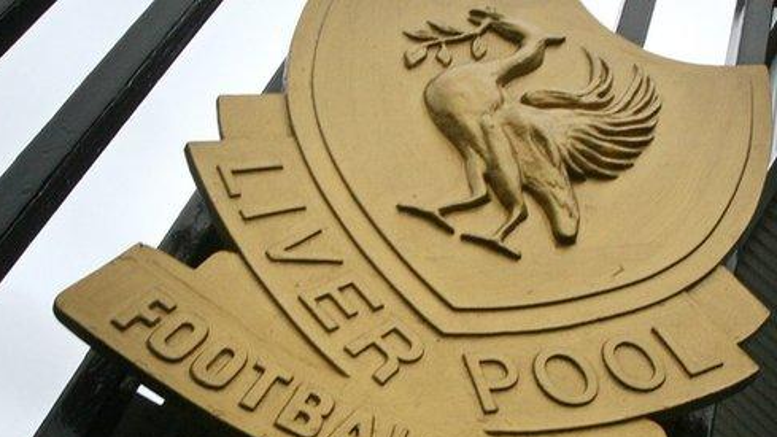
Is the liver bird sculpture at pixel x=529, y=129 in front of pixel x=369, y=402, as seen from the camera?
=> No
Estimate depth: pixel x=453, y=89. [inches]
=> Approx. 57.2 in
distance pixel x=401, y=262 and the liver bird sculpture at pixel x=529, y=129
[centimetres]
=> Approx. 22.6 cm
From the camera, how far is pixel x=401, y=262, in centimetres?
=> Approx. 129.5 cm
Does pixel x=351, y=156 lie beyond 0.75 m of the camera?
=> Yes
